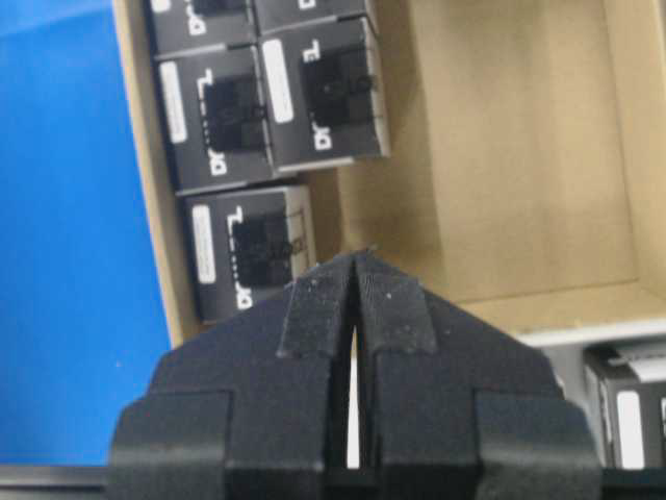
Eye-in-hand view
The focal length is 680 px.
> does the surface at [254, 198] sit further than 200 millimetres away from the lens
Yes.
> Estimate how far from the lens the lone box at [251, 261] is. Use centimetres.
31 centimetres.
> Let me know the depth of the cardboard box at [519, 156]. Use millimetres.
335 millimetres.
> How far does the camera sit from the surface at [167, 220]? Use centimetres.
30 centimetres.
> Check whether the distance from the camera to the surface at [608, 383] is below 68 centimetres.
Yes.
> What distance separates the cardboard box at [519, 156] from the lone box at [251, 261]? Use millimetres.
142 millimetres.
